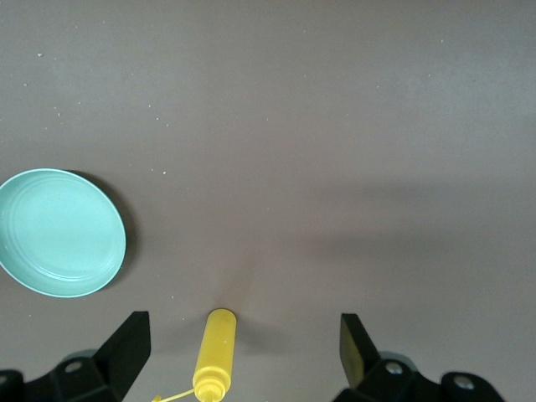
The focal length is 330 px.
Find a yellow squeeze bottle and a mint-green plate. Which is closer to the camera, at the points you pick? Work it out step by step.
Yellow squeeze bottle: at (211, 380), depth: about 37.6 cm
Mint-green plate: at (62, 229), depth: about 49.0 cm
Depths: 37.6 < 49.0
Closer to the camera: yellow squeeze bottle
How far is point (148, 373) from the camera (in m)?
0.561
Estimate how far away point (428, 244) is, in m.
0.508
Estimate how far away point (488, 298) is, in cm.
53.4
